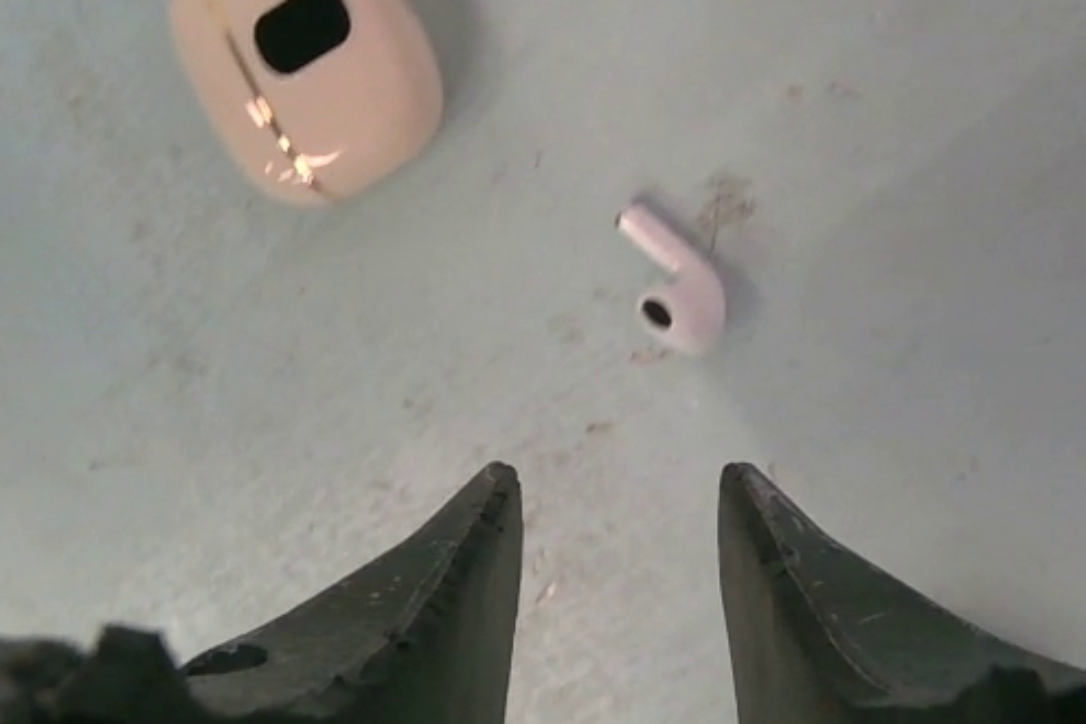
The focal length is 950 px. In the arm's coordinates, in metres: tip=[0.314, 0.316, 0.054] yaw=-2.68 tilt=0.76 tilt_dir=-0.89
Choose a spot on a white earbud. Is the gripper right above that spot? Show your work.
White earbud: pixel (679, 308)
Where the gripper would land: (663, 425)
Offset right in the image ≈ 0.006 m
Offset up in the image ≈ 0.025 m
Image right, in the arm's axes = (cos(yaw), sin(yaw)) = (cos(-2.68), sin(-2.68)) = (-0.895, -0.445)
Image up, in the arm's axes = (-sin(yaw), cos(yaw)) = (0.445, -0.895)
Move = offset right × image right + offset up × image up = 0.006 × (-0.895, -0.445) + 0.025 × (0.445, -0.895) = (0.006, -0.025) m
Goal = tip + move = (0.314, 0.316) + (0.006, -0.025) = (0.320, 0.291) m
Length of the move = √(0.006² + (-0.025)²) = 0.026 m
Lined up (within 0.02 m)? 0.026 ≥ 0.02, so no
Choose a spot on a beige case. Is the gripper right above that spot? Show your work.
Beige case: pixel (323, 126)
Where the gripper would land: (663, 425)
Offset right in the image ≈ -0.059 m
Offset up in the image ≈ 0.059 m
Image right, in the arm's axes = (cos(yaw), sin(yaw)) = (cos(-2.68), sin(-2.68)) = (-0.895, -0.445)
Image up, in the arm's axes = (-sin(yaw), cos(yaw)) = (0.445, -0.895)
Move = offset right × image right + offset up × image up = -0.059 × (-0.895, -0.445) + 0.059 × (0.445, -0.895) = (0.079, -0.027) m
Goal = tip + move = (0.314, 0.316) + (0.079, -0.027) = (0.393, 0.289) m
Length of the move = √(0.079² + (-0.027)²) = 0.083 m
Lined up (within 0.02 m)? 0.083 ≥ 0.02, so no
